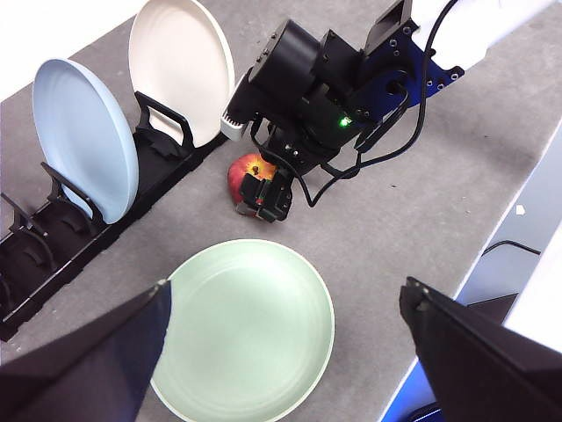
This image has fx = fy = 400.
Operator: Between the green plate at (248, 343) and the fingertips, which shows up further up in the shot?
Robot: In the shot, the fingertips appear further up.
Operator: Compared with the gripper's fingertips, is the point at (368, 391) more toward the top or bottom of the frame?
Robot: The point at (368, 391) is nearer the bottom of the frame than the gripper's fingertips.
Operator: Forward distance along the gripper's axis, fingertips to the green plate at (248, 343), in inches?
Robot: Estimated 9.3 inches.
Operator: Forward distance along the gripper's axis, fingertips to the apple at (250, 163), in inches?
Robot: Estimated 14.6 inches.
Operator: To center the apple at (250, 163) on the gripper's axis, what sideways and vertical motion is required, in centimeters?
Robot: Go 4.6 centimeters left and 4.5 centimeters down.
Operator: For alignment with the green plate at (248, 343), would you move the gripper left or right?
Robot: I'm going with left.
